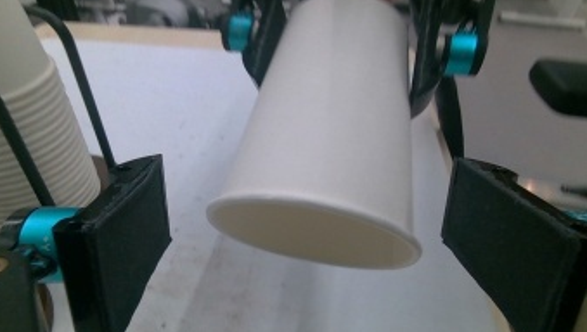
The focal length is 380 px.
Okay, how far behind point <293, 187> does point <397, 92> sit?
roughly 33 millimetres

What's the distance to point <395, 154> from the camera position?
roughly 116 millimetres

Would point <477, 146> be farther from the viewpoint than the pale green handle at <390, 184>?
no pale green handle in this image

